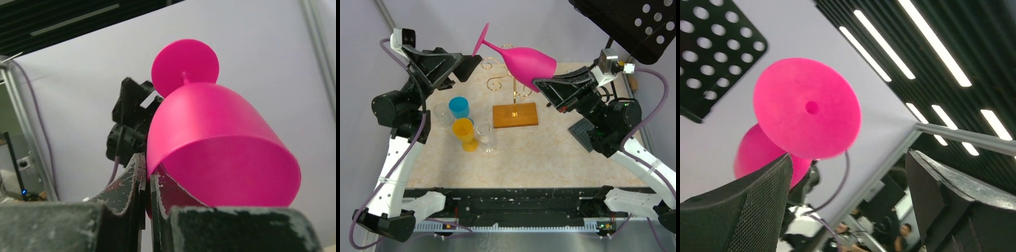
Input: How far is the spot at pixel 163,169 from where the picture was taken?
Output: I'd estimate 0.113 m.
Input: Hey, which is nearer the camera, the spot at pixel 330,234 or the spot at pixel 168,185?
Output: Closer: the spot at pixel 168,185
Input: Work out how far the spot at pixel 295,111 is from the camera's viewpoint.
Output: I'd estimate 0.796 m.
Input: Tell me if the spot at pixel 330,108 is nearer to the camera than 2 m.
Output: yes
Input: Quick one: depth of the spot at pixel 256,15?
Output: About 0.769 m from the camera.
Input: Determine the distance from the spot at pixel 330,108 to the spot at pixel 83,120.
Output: My estimate is 0.842 m.
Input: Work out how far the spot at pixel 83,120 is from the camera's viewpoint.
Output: The spot at pixel 83,120 sits about 0.761 m away.
